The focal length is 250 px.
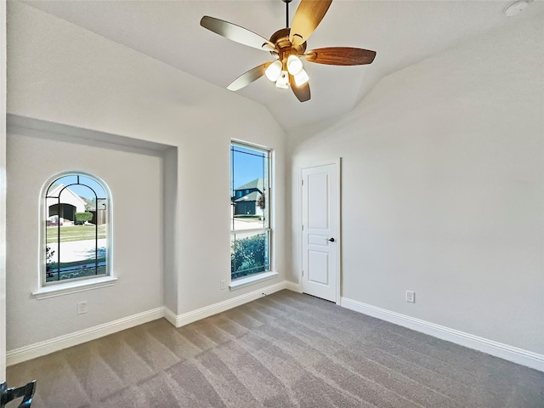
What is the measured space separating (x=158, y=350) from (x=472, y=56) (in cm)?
438

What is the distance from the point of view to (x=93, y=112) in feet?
8.08

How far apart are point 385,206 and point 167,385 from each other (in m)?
2.96

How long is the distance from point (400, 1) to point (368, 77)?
39.5 inches

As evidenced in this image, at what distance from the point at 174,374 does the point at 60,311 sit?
1.42 m

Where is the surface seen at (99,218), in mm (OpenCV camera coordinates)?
(-2021, 164, 2918)

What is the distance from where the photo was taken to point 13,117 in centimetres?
211

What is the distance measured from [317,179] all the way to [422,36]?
6.88ft

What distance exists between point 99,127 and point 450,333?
13.9 feet

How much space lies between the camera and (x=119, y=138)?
106 inches

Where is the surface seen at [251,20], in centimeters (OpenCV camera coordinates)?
(-19, -165, 225)

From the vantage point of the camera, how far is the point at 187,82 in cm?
310

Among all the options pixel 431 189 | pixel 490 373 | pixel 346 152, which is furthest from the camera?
pixel 346 152

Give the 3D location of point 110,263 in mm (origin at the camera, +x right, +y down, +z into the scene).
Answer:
(-1912, 698, 2949)

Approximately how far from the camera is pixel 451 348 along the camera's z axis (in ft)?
8.36

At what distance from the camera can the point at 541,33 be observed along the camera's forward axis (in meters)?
2.22

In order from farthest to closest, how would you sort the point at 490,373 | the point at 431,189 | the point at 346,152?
1. the point at 346,152
2. the point at 431,189
3. the point at 490,373

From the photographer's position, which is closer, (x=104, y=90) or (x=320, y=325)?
(x=104, y=90)

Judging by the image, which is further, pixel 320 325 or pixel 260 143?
pixel 260 143

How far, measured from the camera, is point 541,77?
7.30 feet

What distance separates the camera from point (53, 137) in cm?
251

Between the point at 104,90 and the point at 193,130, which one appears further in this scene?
the point at 193,130

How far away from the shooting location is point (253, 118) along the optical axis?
153 inches
